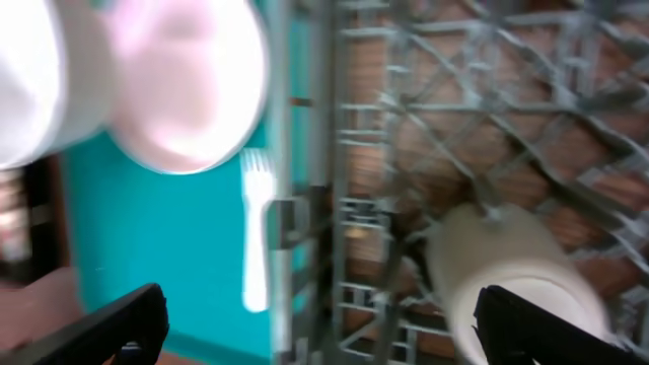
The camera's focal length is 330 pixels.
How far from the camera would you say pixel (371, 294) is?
Depth: 27.3 centimeters.

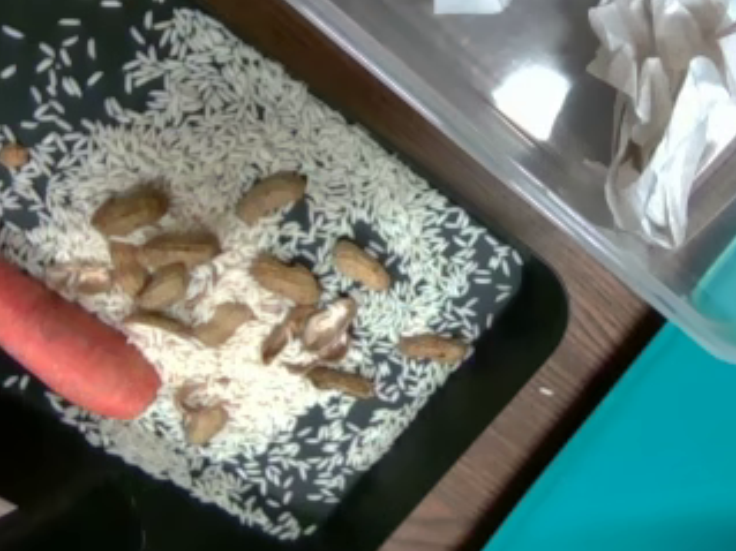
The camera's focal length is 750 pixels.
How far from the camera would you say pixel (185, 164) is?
Depth: 28.7 centimeters.

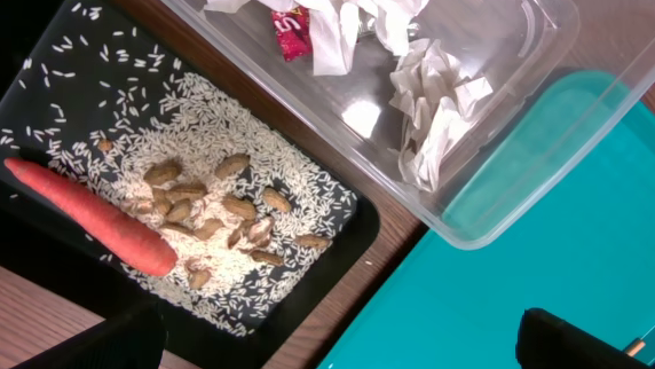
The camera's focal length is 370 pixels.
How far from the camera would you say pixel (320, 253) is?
Depth: 31.4 centimeters.

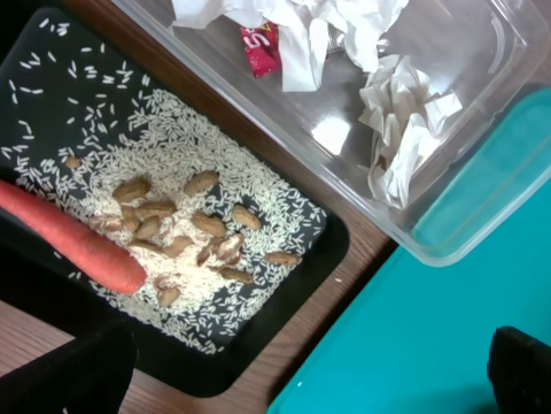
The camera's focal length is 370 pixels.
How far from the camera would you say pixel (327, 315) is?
Depth: 33.3 centimeters.

